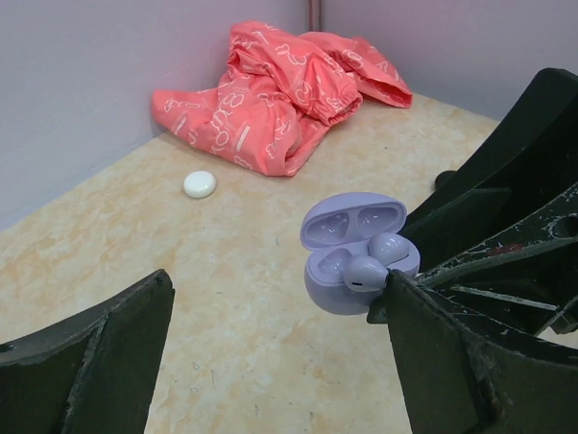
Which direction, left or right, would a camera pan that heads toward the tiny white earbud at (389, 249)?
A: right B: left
A
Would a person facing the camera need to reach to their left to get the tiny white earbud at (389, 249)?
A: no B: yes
B
